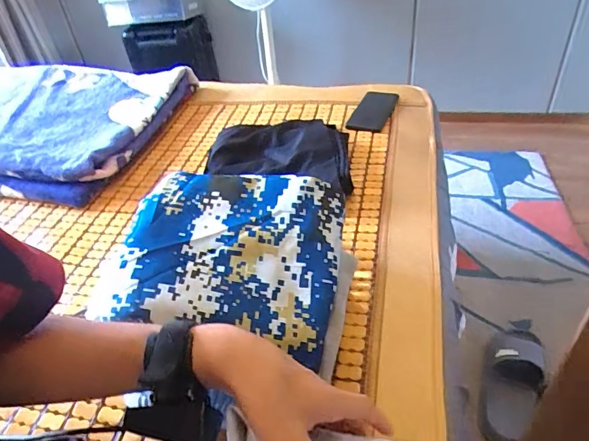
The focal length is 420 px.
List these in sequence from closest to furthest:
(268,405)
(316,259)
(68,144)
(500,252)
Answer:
1. (268,405)
2. (316,259)
3. (68,144)
4. (500,252)

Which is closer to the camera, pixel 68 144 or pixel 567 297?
pixel 68 144

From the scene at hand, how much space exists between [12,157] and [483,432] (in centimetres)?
112.3

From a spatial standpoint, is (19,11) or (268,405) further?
(19,11)

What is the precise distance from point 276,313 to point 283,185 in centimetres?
16.7

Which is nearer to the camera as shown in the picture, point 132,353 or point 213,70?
point 132,353

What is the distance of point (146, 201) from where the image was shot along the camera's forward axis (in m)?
0.499

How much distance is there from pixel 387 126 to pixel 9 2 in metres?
2.080

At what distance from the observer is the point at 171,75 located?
104.1cm

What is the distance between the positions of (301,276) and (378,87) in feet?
2.431

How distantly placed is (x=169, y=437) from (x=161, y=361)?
6.5 centimetres

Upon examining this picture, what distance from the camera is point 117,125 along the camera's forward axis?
0.913 metres

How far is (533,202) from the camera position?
4.862 feet

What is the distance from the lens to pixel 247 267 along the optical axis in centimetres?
43.9

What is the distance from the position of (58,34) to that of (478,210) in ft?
7.084

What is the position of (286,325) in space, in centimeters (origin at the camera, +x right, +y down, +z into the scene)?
(-0.8, 10.2, 40.8)

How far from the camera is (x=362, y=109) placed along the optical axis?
39.25 inches

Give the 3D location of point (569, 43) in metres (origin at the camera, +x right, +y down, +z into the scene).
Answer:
(1.041, -0.672, 1.592)

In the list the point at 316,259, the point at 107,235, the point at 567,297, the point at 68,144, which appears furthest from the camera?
the point at 567,297

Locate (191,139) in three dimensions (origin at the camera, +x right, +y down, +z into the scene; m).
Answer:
(-0.225, -0.178, 0.921)

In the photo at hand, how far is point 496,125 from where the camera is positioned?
6.594 feet

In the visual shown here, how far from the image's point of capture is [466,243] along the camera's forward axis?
1.344 metres

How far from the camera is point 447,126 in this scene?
2082 millimetres
